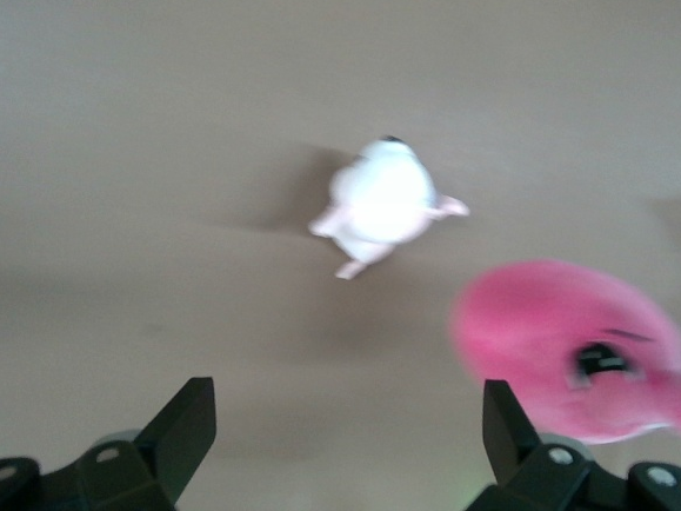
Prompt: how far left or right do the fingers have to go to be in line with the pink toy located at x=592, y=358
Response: 18.3 centimeters to the right

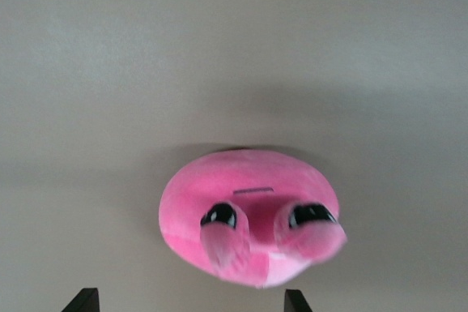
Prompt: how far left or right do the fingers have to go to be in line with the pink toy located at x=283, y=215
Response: 6.9 centimeters to the right

